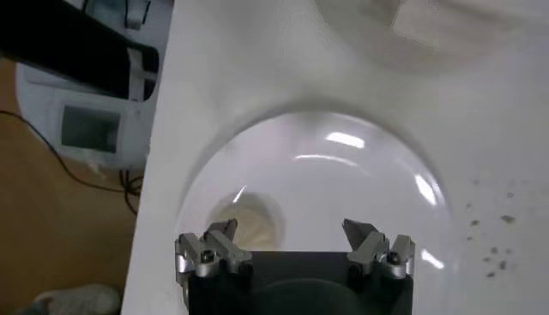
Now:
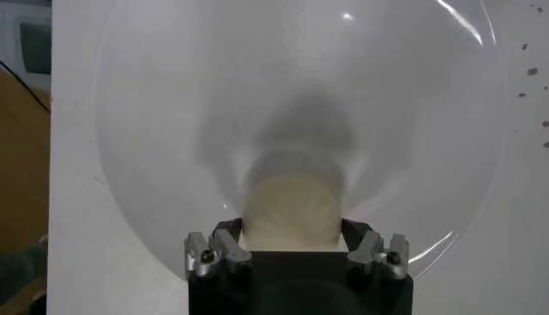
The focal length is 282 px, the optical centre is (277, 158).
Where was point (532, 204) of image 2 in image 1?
out of view
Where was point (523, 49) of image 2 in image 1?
[468, 206]
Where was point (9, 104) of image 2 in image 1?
[32, 163]
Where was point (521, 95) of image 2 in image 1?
[468, 238]
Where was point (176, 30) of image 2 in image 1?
[233, 186]
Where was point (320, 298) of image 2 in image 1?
on the gripper
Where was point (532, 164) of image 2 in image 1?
[480, 288]
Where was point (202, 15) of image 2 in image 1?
[252, 177]
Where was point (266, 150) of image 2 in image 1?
hidden
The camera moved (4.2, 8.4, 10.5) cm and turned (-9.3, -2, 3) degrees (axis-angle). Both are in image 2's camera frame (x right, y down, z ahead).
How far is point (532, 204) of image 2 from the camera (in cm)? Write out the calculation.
In image 1: out of view, so can't triangulate
Estimated depth ≈ 25.0 cm
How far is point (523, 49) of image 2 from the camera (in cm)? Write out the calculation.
In image 1: (468, 206)
Lens distortion: small
Without the rotation = (468, 206) rotated by (9.3, 2, -3) degrees = (481, 150)
Disparity in y = 150 − 49 = 101 px
Pixels from centre = 150 − 158 = -8 px
Depth = (focal length × move down − pixels from centre × move ahead) / disparity = (282 × 8.4 − (-8) × 10.5) / 101 = (2368.8 − (-84)) / 101 = 2452.8 / 101 = 24.3 cm
